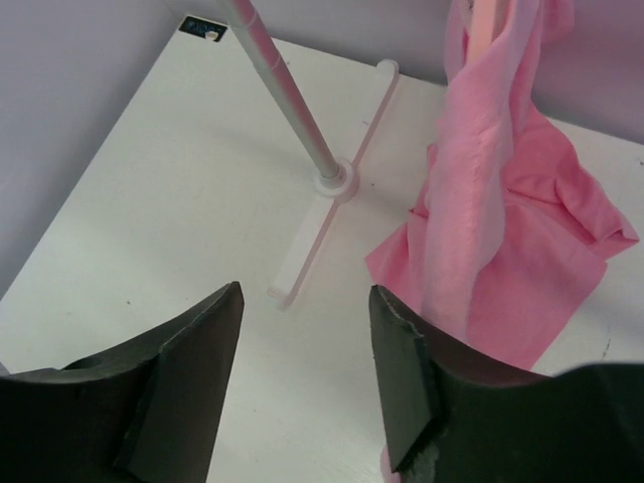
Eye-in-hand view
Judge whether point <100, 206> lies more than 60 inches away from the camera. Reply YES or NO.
NO
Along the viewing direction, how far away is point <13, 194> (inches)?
Around 26.3 inches.
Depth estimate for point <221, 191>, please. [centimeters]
That's 60.5 centimeters.
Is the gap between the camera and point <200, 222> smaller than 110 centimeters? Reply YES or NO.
YES
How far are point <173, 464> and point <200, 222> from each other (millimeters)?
It's about 547 millimeters.
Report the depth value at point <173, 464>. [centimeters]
It's roughly 8.4 centimeters from the lens.
